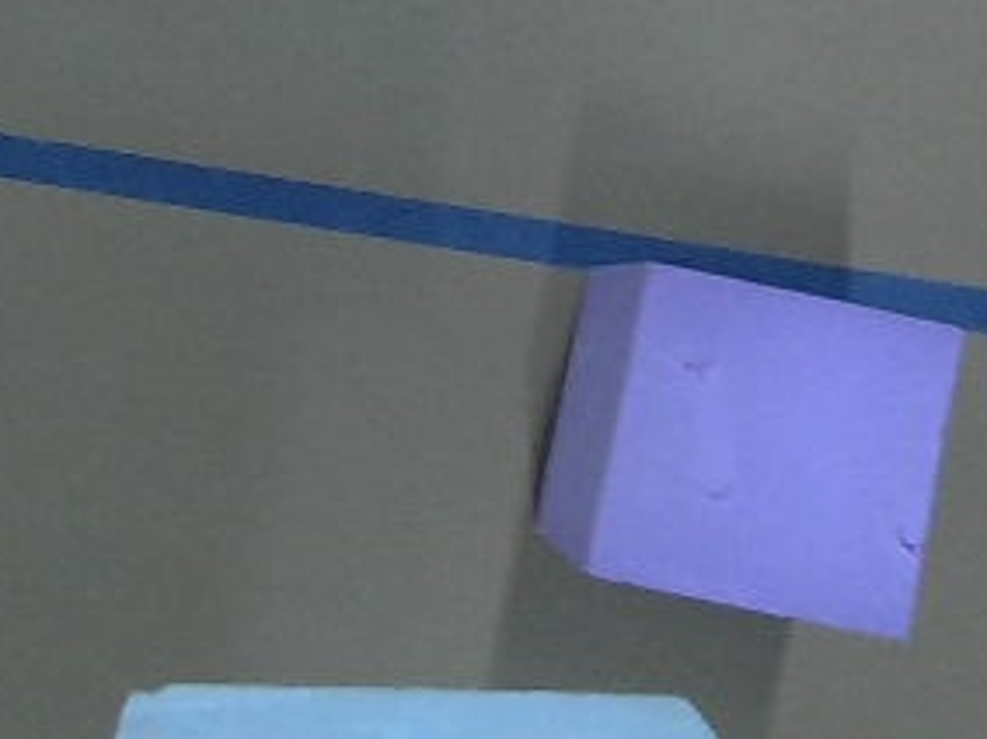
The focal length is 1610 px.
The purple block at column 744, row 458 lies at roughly 11.9 in from the camera.
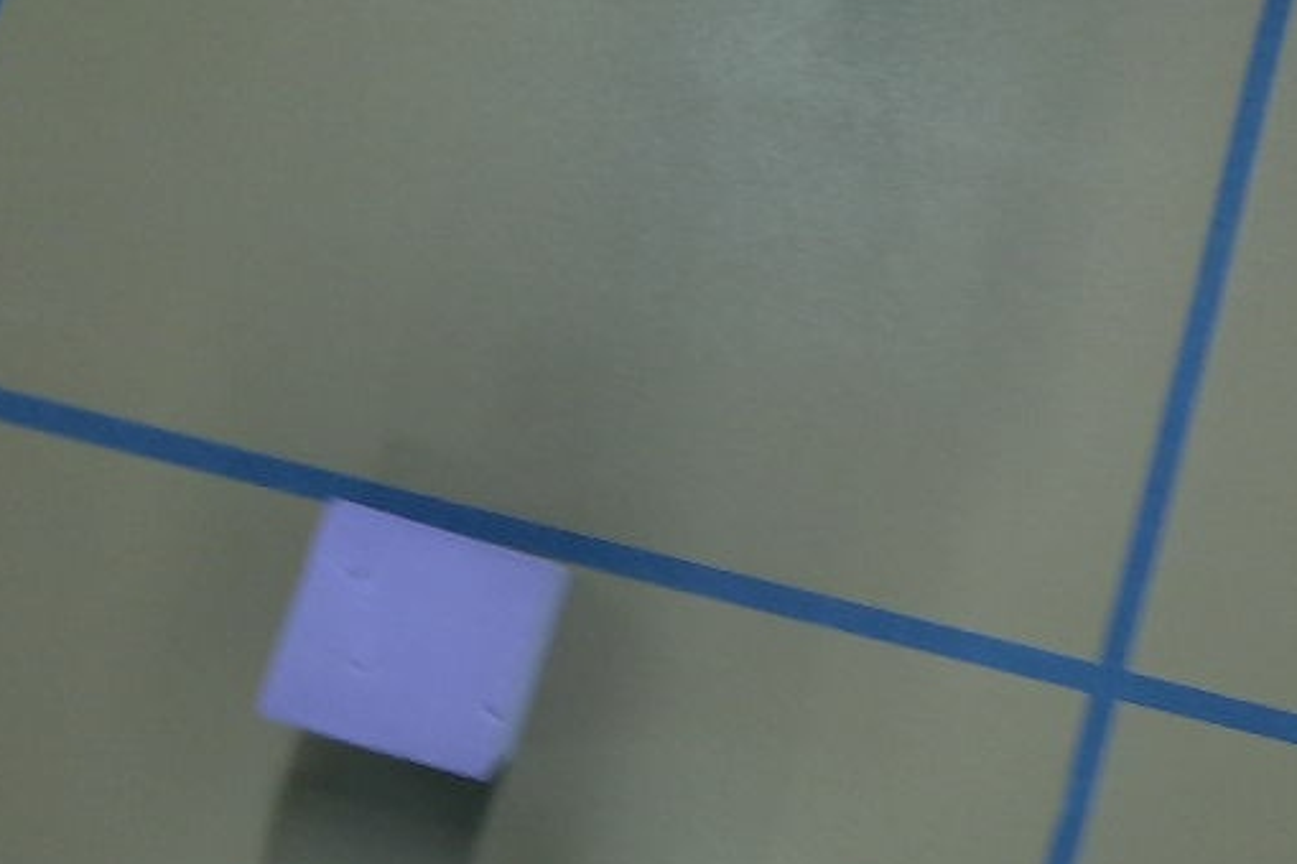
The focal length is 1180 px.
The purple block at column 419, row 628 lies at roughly 12.2 in from the camera.
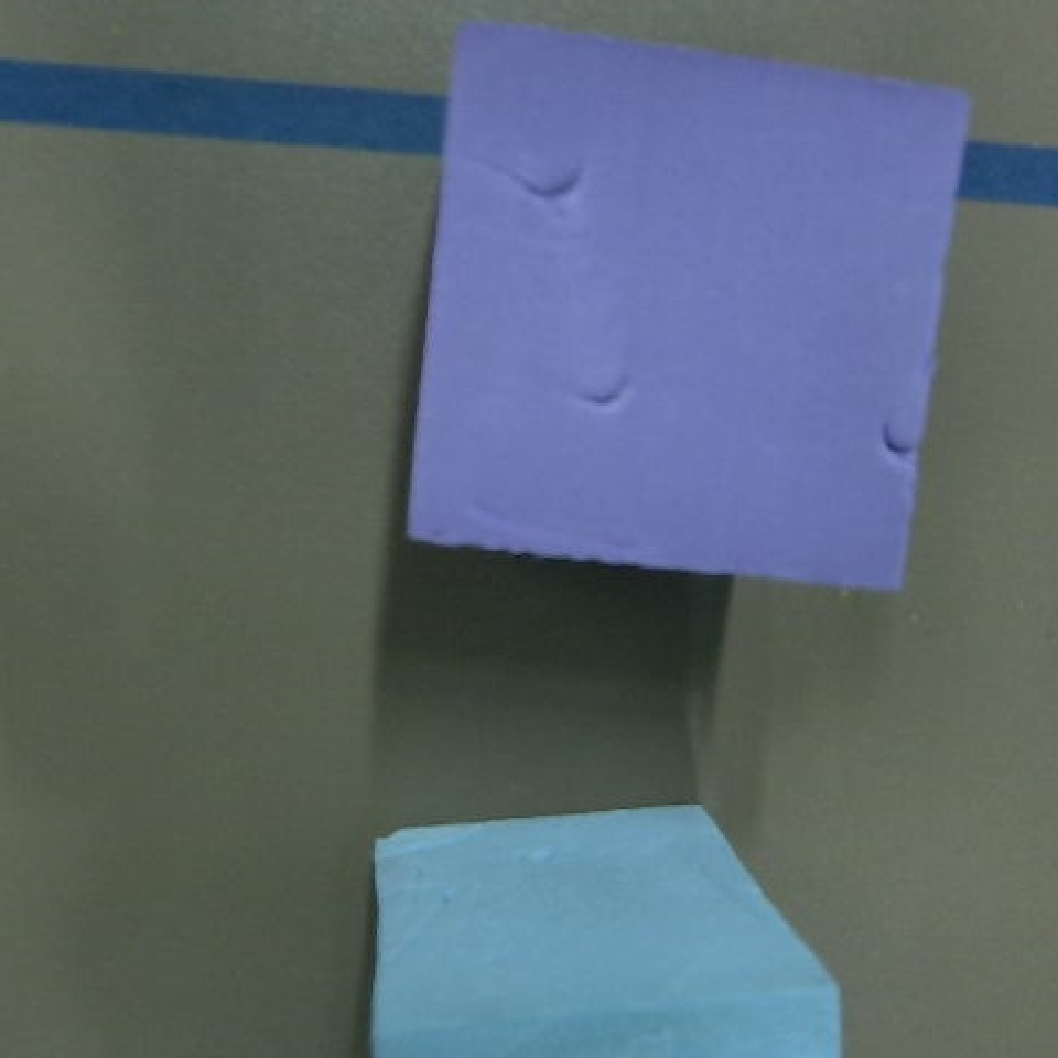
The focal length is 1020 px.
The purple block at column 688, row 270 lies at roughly 4.8 in from the camera.
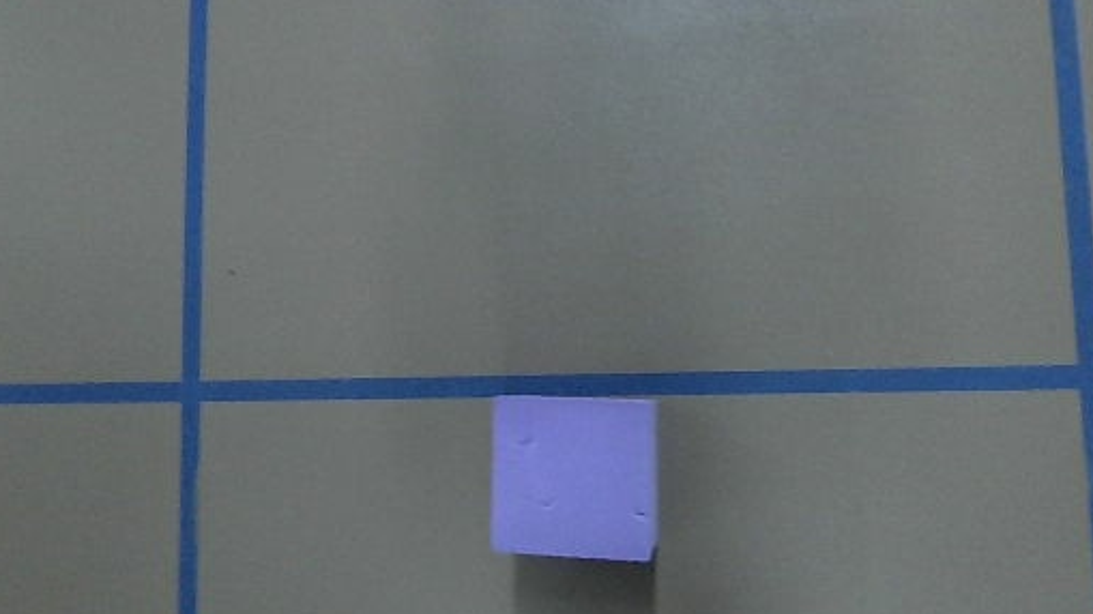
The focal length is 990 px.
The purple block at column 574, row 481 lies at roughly 15.5 in from the camera.
